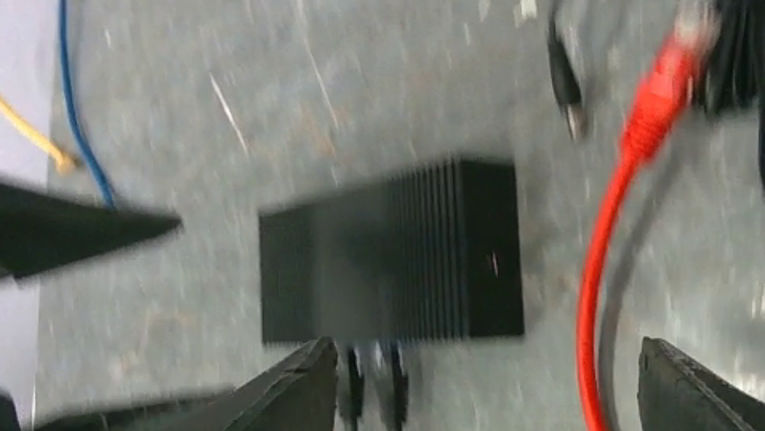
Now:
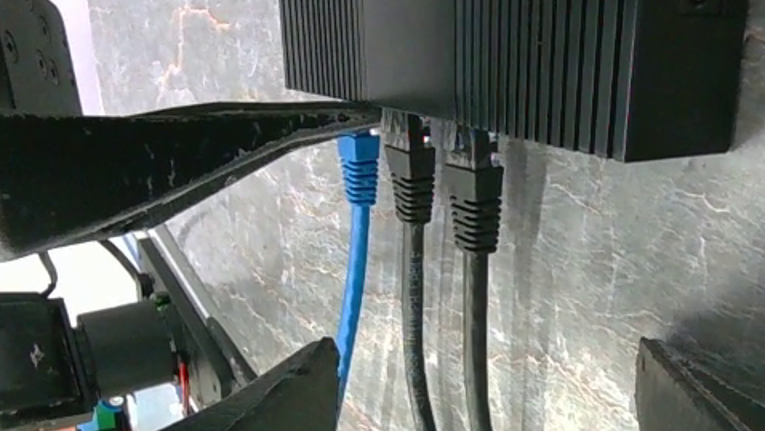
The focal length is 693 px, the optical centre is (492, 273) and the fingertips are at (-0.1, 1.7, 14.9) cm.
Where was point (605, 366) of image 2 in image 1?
out of view
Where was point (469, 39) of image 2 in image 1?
[385, 294]
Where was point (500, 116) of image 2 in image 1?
[404, 331]
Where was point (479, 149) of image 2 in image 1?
[392, 355]
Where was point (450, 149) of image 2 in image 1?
[376, 359]
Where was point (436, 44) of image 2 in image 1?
[364, 300]
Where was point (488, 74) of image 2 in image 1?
[396, 311]
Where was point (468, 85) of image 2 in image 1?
[384, 318]
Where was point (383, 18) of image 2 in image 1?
[332, 291]
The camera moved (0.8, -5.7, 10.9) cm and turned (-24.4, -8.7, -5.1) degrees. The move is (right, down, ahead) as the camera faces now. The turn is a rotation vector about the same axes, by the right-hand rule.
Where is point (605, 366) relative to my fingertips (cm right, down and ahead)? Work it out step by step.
Same point in image 1: out of view, so can't triangulate
Depth by eye: about 16.5 cm
Right of the camera = (x - centre x) * depth / focal length = (605 - 492) * 16.5 / 693 = 2.7 cm
Down from the camera = (y - centre y) * depth / focal length = (366 - 273) * 16.5 / 693 = 2.2 cm
From the fingertips = (right, down, depth) - fingertips = (2.7, 2.2, 16.5) - (-0.1, 1.7, 14.9) = (2.8, 0.5, 1.6) cm
Between the fingers? maybe
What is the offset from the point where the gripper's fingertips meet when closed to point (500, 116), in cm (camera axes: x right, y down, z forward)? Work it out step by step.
Same point in image 1: (404, 331)
Lens distortion: small
Without the rotation = (404, 331) rotated by (24.4, 8.7, 5.1) degrees = (518, 23)
Shift in y = 23 - 116 = -93 px
Pixels from centre = 23 - 273 = -250 px
Depth = (focal length * move down - pixels from centre * move ahead) / shift = (693 * (-5.7) - (-250) * 10.9) / (-93) = (-3950.1 - (-2725)) / (-93) = -1225.1 / (-93) = 13.2 cm
Right of the camera = (x - centre x) * depth / focal length = (500 - 492) * 13.2 / 693 = 0.2 cm
Down from the camera = (y - centre y) * depth / focal length = (116 - 273) * 13.2 / 693 = -3.0 cm
From the fingertips = (right, down, depth) - fingertips = (0.2, -3.0, 13.2) - (-0.1, 1.7, 14.9) = (0.3, -4.7, -1.7) cm
Between the fingers? no
